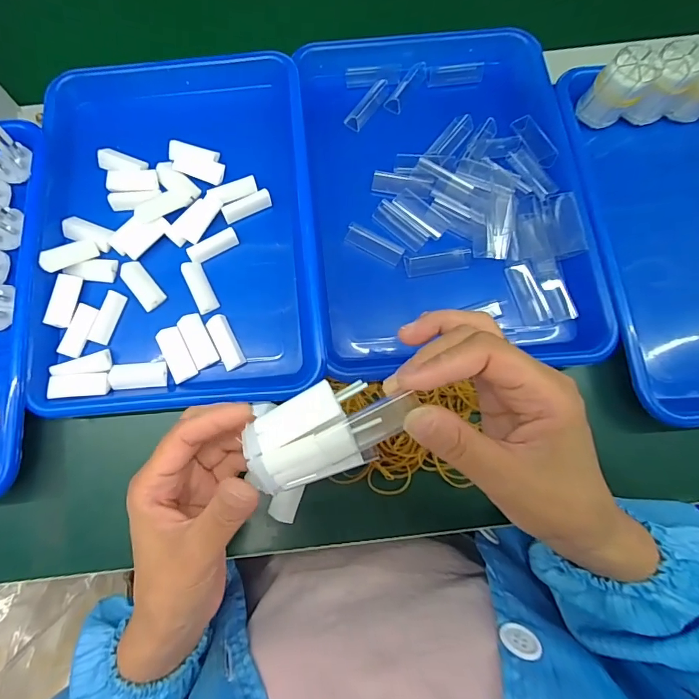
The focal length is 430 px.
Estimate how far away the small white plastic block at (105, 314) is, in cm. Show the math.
Edge pixels: (119, 292), (96, 343)
Real size ≈ 4.8 cm
Apparent size = √((119 - 96)² + (343 - 292)²) = 56 px
Distance = focal length × real size / apparent size = 430 × 4.8 / 56 = 36.9 cm
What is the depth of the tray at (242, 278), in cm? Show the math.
Edge pixels: (172, 62), (172, 410)
Real size ≈ 31.7 cm
Apparent size = 410 - 62 = 348 px
Distance = focal length × real size / apparent size = 430 × 31.7 / 348 = 39.2 cm
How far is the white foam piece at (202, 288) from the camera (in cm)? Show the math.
Edge pixels: (188, 261), (211, 312)
Real size ≈ 4.9 cm
Apparent size = √((211 - 188)² + (312 - 261)²) = 56 px
Distance = focal length × real size / apparent size = 430 × 4.9 / 56 = 37.6 cm
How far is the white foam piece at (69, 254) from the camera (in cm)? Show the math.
Edge pixels: (38, 264), (98, 246)
Real size ≈ 5.5 cm
Apparent size = √((98 - 38)² + (264 - 246)²) = 63 px
Distance = focal length × real size / apparent size = 430 × 5.5 / 63 = 37.5 cm
